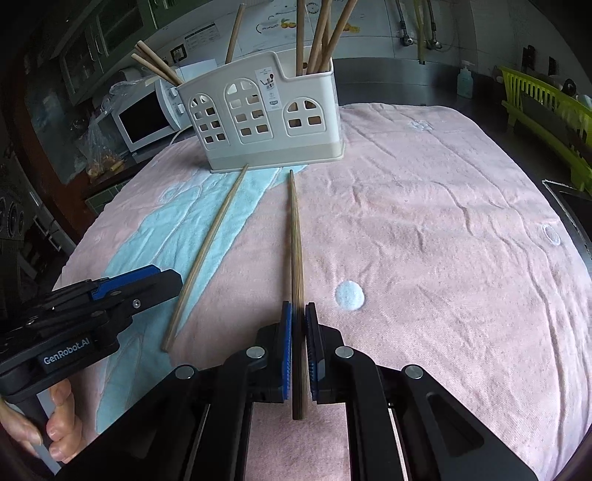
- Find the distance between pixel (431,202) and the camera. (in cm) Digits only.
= 17.4
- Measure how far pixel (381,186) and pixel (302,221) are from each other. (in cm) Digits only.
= 8.6
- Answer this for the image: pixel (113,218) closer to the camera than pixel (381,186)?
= No
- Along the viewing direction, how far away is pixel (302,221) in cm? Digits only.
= 19.3
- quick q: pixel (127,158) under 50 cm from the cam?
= No
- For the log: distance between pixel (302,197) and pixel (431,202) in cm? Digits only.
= 12.3
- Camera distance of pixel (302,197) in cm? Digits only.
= 21.6
